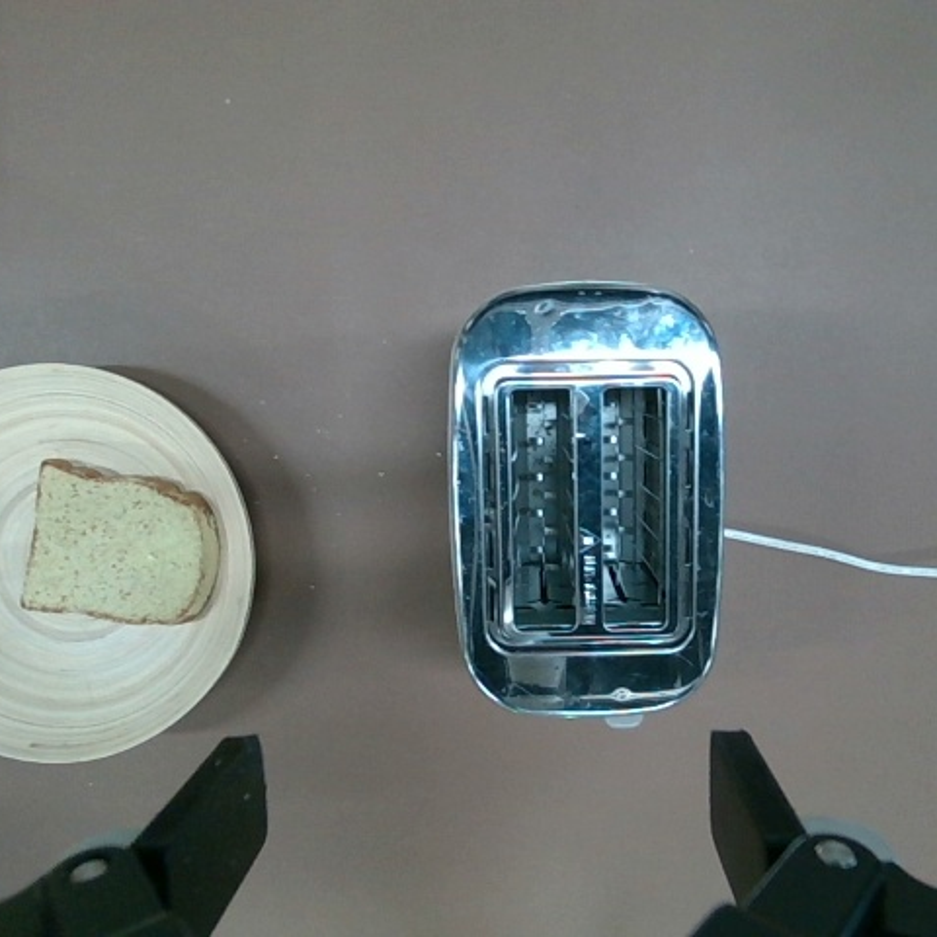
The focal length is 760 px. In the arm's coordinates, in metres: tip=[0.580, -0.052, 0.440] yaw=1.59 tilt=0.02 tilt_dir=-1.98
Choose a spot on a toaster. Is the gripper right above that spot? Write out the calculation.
Toaster: pixel (584, 498)
Where the gripper would land: (526, 503)
Error right in the image ~ 0.034 m
Error up in the image ~ 0.015 m
Image right, in the arm's axes = (cos(yaw), sin(yaw)) = (cos(1.59), sin(1.59)) = (-0.019, 1.000)
Image up, in the arm's axes = (-sin(yaw), cos(yaw)) = (-1.000, -0.019)
Move = error right * image right + error up * image up = 0.034 * (-0.019, 1.000) + 0.015 * (-1.000, -0.019) = (-0.016, 0.034) m
New position = tip + move = (0.580, -0.052) + (-0.016, 0.034) = (0.564, -0.018) m
Distance to move = sqrt((-0.016)**2 + 0.034**2) = 0.038 m
Lined up (within 0.02 m)? 0.038 >= 0.02, so no
